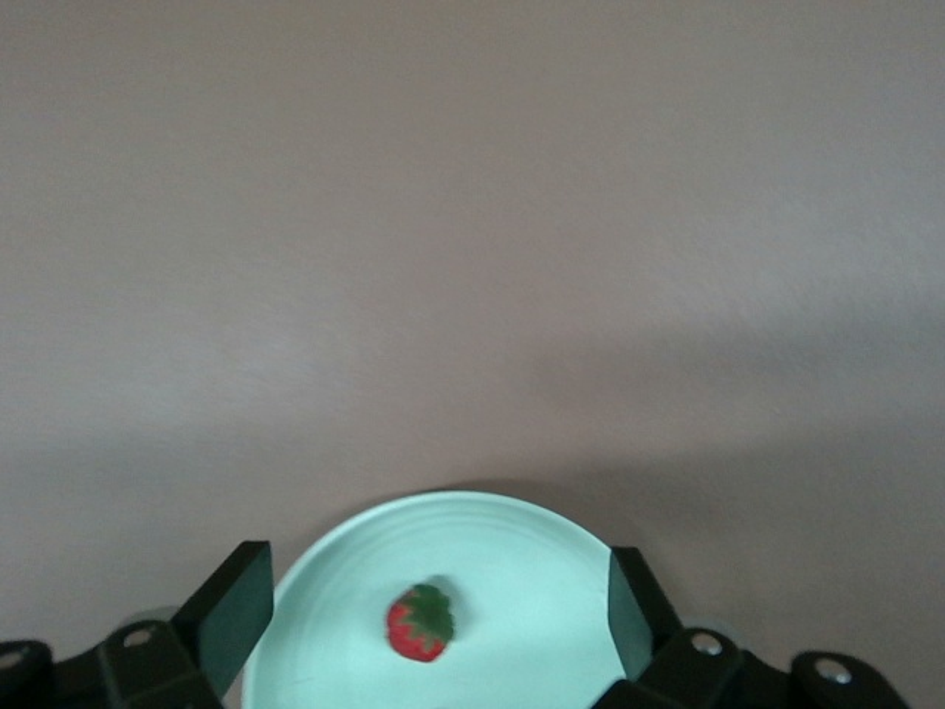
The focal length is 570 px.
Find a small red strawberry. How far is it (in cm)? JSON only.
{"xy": [418, 616], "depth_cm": 25.1}
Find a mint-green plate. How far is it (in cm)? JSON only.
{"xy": [523, 575], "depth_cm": 27.2}
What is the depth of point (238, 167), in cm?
28.5
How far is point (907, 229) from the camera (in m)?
0.271
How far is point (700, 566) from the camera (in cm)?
27.4
